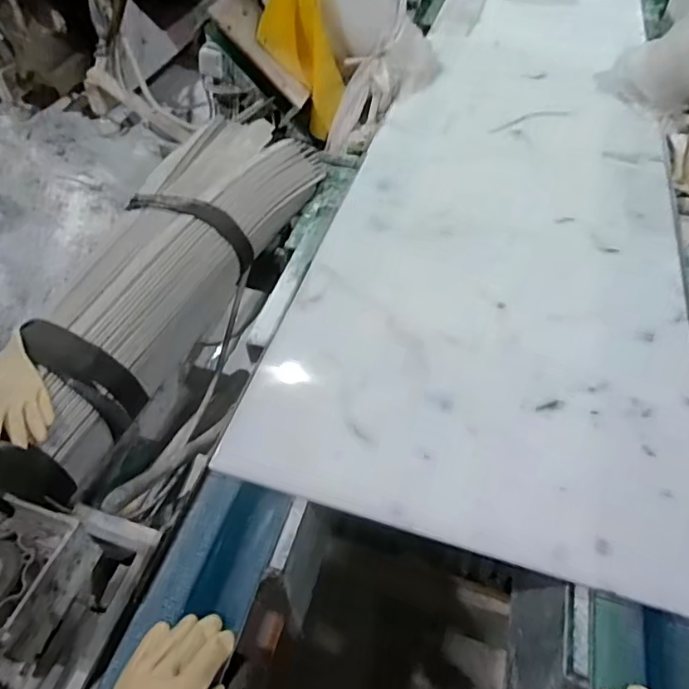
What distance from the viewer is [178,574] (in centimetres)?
62.0

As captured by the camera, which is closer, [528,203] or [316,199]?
[528,203]

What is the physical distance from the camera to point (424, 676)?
3.984ft

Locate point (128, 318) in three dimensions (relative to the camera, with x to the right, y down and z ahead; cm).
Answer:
(-39.5, -4.8, 96.5)

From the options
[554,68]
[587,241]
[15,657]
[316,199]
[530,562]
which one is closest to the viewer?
[15,657]

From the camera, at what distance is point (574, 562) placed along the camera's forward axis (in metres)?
0.646

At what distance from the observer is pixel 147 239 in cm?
104.6

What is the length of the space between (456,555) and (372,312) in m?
0.494

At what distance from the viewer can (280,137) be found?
4.290 ft

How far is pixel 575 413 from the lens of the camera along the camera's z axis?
0.770 metres

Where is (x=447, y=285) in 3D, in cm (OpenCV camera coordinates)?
(16.8, -9.9, 91.7)

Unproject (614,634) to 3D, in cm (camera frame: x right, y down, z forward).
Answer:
(28.2, 30.5, 60.0)

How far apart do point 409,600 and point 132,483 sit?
2.026 feet

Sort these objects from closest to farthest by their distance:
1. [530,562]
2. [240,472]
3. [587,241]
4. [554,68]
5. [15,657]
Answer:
[15,657]
[530,562]
[240,472]
[587,241]
[554,68]

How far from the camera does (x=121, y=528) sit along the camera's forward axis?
27.63 inches

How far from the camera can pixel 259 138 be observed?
1.260 m

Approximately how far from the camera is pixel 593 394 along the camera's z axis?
2.616 ft

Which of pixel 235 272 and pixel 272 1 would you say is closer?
pixel 235 272

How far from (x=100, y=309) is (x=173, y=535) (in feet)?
1.600

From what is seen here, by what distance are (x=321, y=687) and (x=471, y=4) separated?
197.2 cm

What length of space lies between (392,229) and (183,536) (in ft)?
2.132

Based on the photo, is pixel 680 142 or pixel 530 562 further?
pixel 680 142

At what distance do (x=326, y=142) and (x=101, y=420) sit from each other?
3.020 feet
